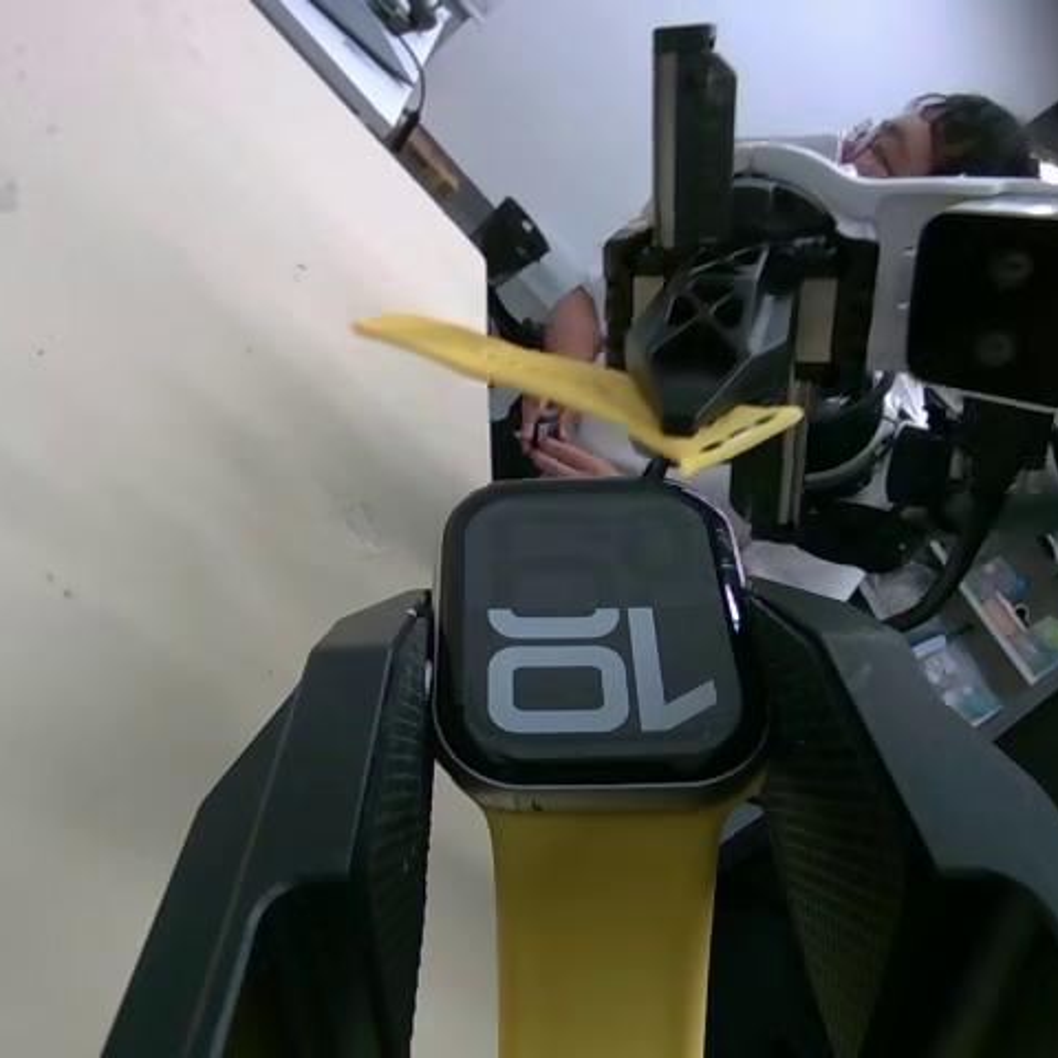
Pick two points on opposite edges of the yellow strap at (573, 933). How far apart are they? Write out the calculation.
Physical size ≈ 2.2 cm
Opposite edges: (499, 935), (708, 931)
Size in the image = √((708 - 499)² + (935 - 931)²) = 209 px
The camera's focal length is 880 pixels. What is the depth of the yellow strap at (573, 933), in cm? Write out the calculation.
Depth = focal length · physical size / size in the image = 880 · 2.2 / 209 = 9.3 cm
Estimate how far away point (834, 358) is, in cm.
20.0
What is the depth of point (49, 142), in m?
0.246
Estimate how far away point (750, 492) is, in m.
0.225
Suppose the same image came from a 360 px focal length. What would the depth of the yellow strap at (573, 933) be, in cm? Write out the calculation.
Depth = focal length · physical size / size in the image = 360 · 2.2 / 209 = 3.8 cm
